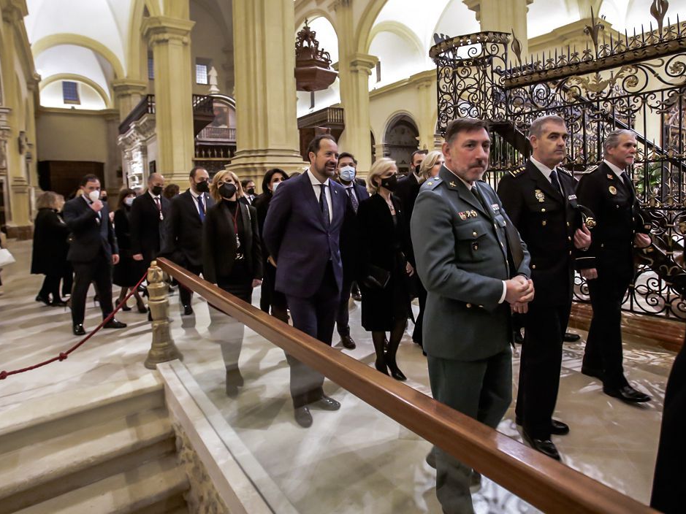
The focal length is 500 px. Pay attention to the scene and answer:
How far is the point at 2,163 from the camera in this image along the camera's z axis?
1224cm

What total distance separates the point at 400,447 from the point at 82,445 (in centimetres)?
277

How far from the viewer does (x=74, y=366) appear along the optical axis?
4.22m

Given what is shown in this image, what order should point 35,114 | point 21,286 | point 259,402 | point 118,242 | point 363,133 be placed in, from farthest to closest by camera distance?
point 35,114
point 363,133
point 21,286
point 118,242
point 259,402

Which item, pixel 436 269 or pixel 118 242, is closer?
pixel 436 269

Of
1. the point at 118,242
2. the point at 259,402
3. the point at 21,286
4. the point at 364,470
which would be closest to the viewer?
the point at 364,470

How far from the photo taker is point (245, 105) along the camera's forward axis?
286 inches

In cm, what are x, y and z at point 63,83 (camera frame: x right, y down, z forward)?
(-1564, -970, 2778)

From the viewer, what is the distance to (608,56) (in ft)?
13.9

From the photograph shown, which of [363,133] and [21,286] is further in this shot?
[363,133]

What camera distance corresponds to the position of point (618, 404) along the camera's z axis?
10.5 ft

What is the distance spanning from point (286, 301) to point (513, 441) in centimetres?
303

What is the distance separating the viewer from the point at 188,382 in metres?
3.70

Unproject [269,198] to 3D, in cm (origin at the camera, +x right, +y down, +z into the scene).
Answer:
(-70, -55, 470)

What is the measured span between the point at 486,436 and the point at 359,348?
10.9 ft

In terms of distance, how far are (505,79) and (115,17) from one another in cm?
2025

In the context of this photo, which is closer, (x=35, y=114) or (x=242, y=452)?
(x=242, y=452)

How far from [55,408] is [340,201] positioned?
2.40 m

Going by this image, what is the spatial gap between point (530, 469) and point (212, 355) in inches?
105

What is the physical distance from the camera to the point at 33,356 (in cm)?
443

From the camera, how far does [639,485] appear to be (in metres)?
2.34

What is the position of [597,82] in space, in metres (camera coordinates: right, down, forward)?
(2.34, -1.61, 4.62)

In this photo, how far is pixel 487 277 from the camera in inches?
75.6
